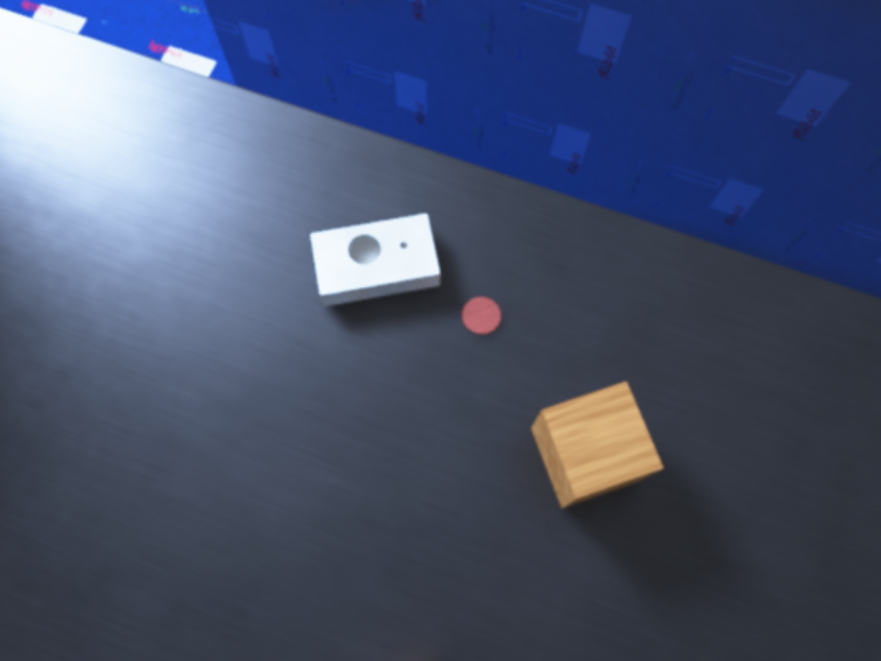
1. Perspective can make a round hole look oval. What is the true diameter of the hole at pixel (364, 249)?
20 millimeters.
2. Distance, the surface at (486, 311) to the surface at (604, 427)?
109 millimeters.
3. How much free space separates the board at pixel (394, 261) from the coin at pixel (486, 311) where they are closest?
21 millimeters.
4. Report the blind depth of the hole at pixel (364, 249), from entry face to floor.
10 millimeters.
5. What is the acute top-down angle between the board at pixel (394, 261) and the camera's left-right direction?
11°.
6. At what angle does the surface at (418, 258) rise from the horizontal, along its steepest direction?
0°.
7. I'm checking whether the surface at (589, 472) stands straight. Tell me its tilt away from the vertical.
90°.
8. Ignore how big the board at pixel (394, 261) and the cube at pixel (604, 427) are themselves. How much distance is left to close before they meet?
103 millimeters.
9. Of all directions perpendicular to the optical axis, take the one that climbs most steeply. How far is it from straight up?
72°.
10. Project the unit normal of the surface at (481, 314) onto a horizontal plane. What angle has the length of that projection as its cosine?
90°.
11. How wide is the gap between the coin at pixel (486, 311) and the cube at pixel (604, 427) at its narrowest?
62 millimeters.
